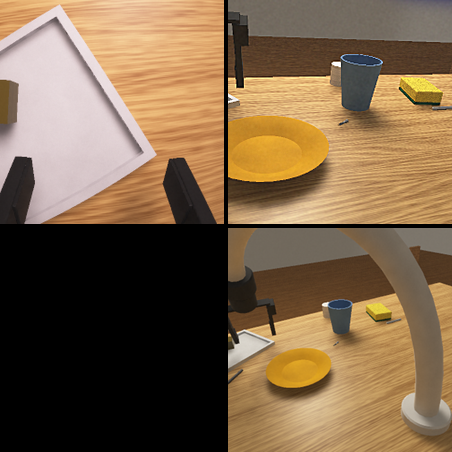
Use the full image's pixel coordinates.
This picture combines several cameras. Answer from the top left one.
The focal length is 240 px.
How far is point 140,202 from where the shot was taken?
207 mm

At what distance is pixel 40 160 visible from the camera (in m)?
0.193

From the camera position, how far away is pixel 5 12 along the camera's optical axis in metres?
0.190

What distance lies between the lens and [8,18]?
0.190 metres

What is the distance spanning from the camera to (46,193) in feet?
0.637

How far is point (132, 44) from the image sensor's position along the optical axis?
0.204 metres

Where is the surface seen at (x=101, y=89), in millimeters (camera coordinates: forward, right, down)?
(198, -8, -19)

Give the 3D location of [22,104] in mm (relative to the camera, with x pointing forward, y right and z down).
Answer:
(191, -74, -5)

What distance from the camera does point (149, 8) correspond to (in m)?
0.205

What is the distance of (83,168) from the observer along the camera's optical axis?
7.78 inches

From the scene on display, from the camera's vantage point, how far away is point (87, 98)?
19.7 cm

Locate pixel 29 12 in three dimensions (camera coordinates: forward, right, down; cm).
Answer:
(19.2, -7.3, -8.7)
